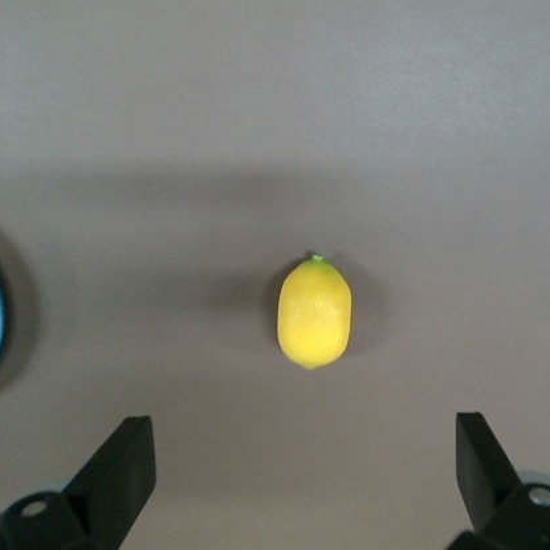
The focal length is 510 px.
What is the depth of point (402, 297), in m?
0.445
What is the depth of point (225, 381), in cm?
46.4
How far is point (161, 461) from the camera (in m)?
0.482
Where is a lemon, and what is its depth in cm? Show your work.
Position in the image: (314, 304)
Edges: (314, 255), (314, 367)
Apparent size = 367 - 255 = 112 px
Real size ≈ 9.0 cm
Depth = focal length * real size / apparent size = 510 * 9.0 / 112 = 41.0 cm
